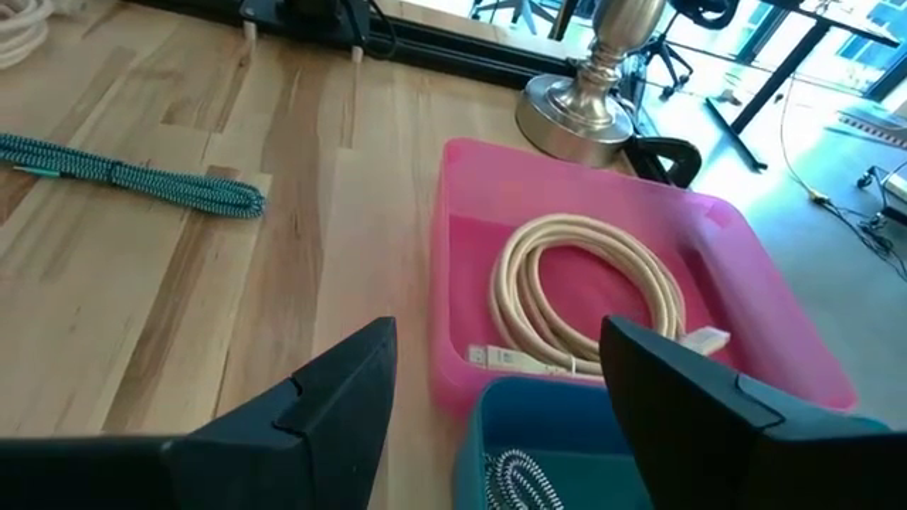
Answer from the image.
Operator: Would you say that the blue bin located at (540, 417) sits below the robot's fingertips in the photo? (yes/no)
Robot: yes
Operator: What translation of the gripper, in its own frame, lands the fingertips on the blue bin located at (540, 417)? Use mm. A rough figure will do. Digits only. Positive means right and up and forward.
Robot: [+30, -108, +100]
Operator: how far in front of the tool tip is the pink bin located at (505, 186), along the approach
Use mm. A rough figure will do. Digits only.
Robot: 270
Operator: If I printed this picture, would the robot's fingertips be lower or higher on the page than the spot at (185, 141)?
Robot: lower
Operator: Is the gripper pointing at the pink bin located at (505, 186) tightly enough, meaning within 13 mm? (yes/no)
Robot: no
